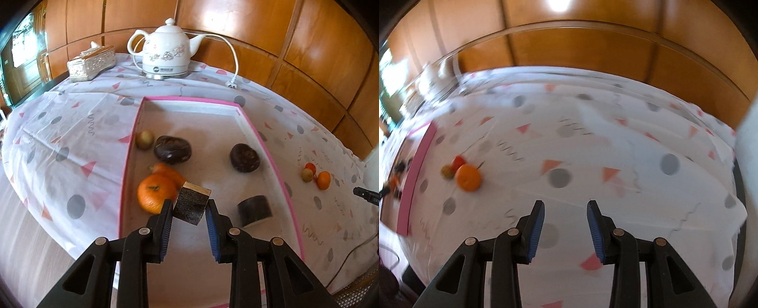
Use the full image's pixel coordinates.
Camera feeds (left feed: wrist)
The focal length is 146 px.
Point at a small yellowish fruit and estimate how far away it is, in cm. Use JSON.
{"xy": [145, 139], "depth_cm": 17.9}
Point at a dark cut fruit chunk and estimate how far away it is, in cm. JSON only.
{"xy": [192, 205], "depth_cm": 10.3}
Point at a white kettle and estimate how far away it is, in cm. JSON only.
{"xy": [166, 51], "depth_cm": 29.7}
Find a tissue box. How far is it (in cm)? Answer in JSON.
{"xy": [91, 61], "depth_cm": 30.9}
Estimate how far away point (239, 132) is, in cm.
25.1
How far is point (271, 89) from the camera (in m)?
0.414
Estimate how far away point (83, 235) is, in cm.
11.8
